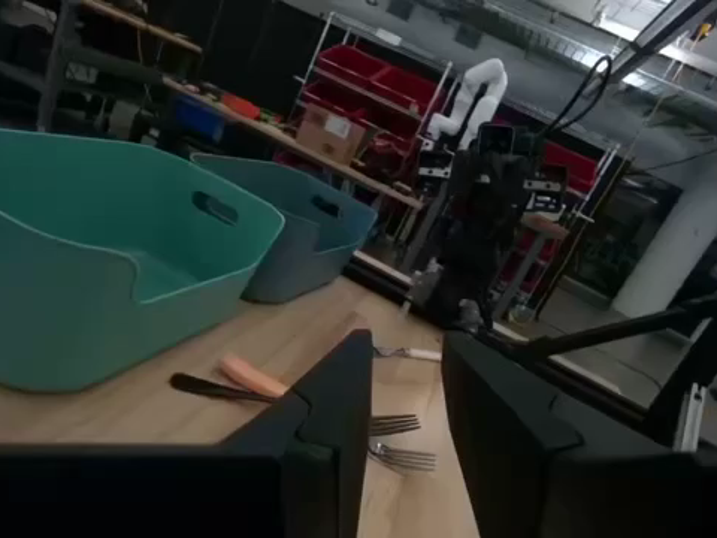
### Is the distance from the camera to the spot at pixel x=711, y=232 greater than the distance to the spot at pixel x=429, y=159?
Yes

### Quick check: how far is the spot at pixel x=429, y=159 from the spot at pixel x=91, y=47?
Close to 3.8 meters.

### Work out how far the spot at pixel x=91, y=47 is from the camera's viewpoint.
It's about 3.5 meters away.

### From where the camera stands, is the spot at pixel x=629, y=405 or the spot at pixel x=399, y=88 closer?
That would be the spot at pixel x=629, y=405.

### I'd like to know the distance between the spot at pixel x=647, y=169 and the spot at pixel x=711, y=232.
Roughly 0.9 meters in a straight line.

### distance from camera to the spot at pixel x=647, y=169?
That's 4.7 meters.

